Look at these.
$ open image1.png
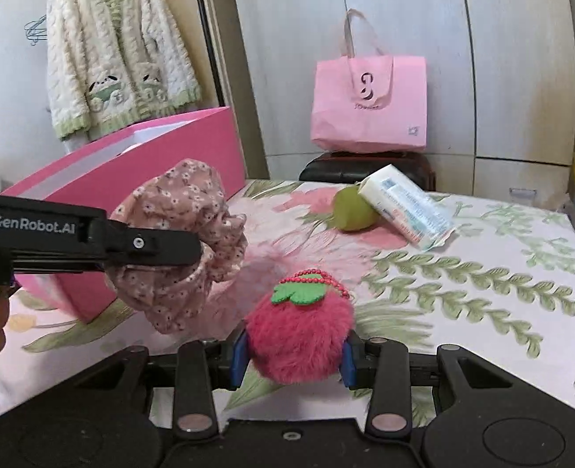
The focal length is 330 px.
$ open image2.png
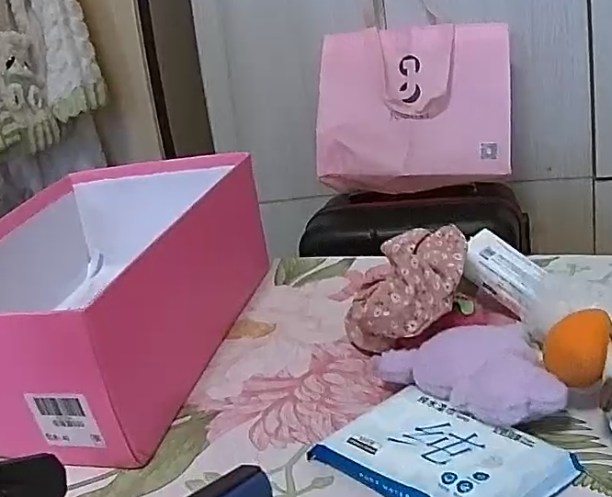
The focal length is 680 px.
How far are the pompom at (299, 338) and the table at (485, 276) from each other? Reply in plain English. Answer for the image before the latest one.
Going straight from the pompom at (299, 338) to the table at (485, 276) covers 17.4 cm.
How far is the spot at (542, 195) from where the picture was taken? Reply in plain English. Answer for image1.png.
From the lens, the spot at (542, 195) is about 82.2 cm away.
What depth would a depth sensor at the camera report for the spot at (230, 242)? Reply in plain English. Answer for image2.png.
Looking through the camera, the spot at (230, 242) is about 55.5 cm away.
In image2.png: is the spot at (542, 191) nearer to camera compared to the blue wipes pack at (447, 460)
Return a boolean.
false
